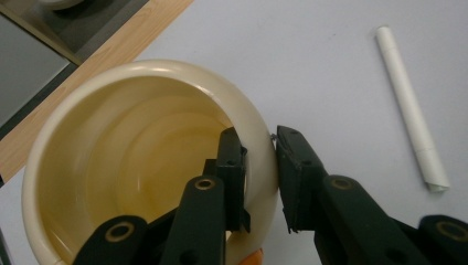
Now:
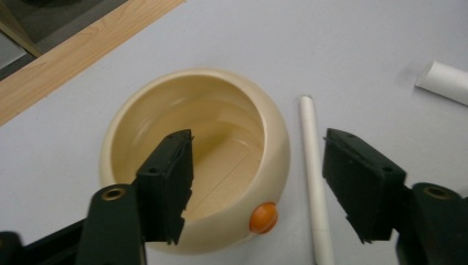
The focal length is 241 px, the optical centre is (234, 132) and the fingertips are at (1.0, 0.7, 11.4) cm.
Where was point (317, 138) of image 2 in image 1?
[404, 65]
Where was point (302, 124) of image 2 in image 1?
[384, 55]
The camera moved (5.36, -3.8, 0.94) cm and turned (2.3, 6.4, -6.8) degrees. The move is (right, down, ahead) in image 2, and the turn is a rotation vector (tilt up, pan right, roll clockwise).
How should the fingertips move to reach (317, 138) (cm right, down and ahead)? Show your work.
In image 1: (404, 65)
Lens distortion: small
Corrected for the turn = (404, 65) rotated by (-2.3, -6.4, 6.8) degrees = (371, 97)
Parallax in x = 371 - 317 = 54 px
Pixels from centre = 371 - 234 = 137 px
Depth = (focal length * move right - pixels from centre * move ahead) / parallax = (241 * 5.36 - 137 * 0.94) / 54 = (1291.76 - 128.78) / 54 = 1162.98 / 54 = 21.5 cm
Right of the camera = (x - centre x) * depth / focal length = (317 - 234) * 21.5 / 241 = 7.4 cm
Down from the camera = (y - centre y) * depth / focal length = (138 - 132) * 21.5 / 241 = 0.5 cm
Offset = (right, down, depth) - fingertips = (7.4, 0.5, 21.5) - (1.0, 0.7, 11.4) = (6.4, -0.2, 10.1) cm
Between the fingers? no
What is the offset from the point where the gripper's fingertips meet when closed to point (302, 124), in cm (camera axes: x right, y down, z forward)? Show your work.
In image 1: (384, 55)
Lens distortion: small
Corrected for the turn = (384, 55) rotated by (-2.3, -6.4, 6.8) degrees = (354, 85)
Parallax in x = 354 - 302 = 52 px
Pixels from centre = 354 - 234 = 120 px
Depth = (focal length * move right - pixels from centre * move ahead) / parallax = (241 * 5.36 - 120 * 0.94) / 52 = (1291.76 - 112.8) / 52 = 1178.96 / 52 = 22.7 cm
Right of the camera = (x - centre x) * depth / focal length = (302 - 234) * 22.7 / 241 = 6.4 cm
Down from the camera = (y - centre y) * depth / focal length = (124 - 132) * 22.7 / 241 = -0.8 cm
Offset = (right, down, depth) - fingertips = (6.4, -0.8, 22.7) - (1.0, 0.7, 11.4) = (5.4, -1.5, 11.3) cm
Between the fingers? no
